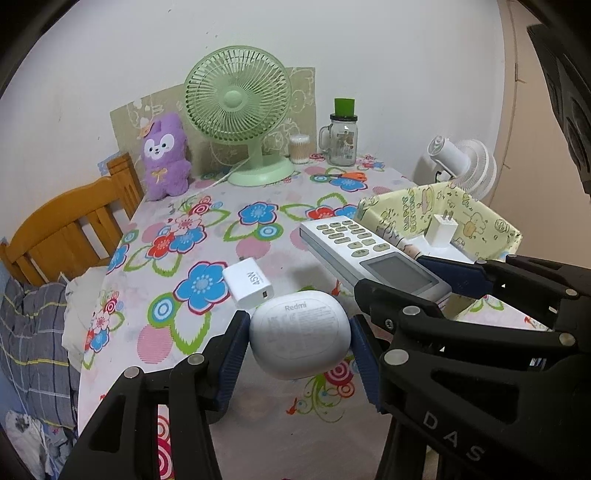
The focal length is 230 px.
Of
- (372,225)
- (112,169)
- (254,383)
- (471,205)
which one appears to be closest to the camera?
(254,383)

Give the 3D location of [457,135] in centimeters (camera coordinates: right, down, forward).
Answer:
(72.0, -55.1, 72.5)

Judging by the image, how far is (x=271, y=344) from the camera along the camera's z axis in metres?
0.102

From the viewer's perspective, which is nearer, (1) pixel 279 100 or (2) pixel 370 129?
(1) pixel 279 100

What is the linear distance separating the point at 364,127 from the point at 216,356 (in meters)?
0.773

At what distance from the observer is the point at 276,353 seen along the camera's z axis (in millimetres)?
99

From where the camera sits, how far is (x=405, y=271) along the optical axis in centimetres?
12.5

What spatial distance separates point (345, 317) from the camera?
11.1cm

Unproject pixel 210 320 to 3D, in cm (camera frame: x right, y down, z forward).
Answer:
(-10.4, 7.5, 25.0)

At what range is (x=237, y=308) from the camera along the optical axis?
0.857 feet

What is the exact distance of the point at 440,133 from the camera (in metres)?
0.706

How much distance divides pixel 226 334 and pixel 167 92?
64.5cm

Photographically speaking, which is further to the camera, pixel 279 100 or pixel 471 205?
pixel 279 100

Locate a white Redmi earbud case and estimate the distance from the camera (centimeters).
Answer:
(300, 334), 10.5 centimeters

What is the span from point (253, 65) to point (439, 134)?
81.0 centimetres

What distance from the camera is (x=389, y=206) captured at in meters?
0.258

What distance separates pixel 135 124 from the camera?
1.390 feet

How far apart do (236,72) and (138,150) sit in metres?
0.392
